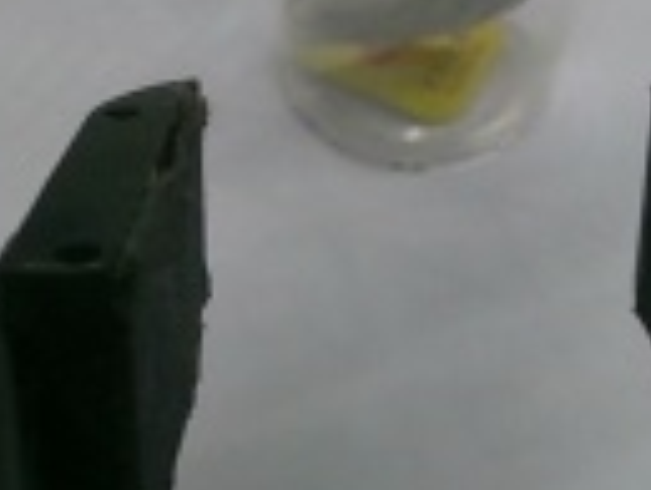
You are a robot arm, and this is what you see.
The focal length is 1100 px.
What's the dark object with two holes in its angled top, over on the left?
A gripper finger
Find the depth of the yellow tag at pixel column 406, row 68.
About 17.8 centimeters.
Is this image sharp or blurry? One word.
Blurry
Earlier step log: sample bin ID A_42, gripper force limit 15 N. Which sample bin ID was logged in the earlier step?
The logged sample bin ID was A_42.
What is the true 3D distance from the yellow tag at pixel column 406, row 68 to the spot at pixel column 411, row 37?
About 0.8 centimeters.
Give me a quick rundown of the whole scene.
A dark gripper finger fills the left side, and the edge of another dark part shows at the far right. Between them is a plain pale surface. Near the top there's a clear, rounded plastic item with something yellow in it, partly cut off by the frame.
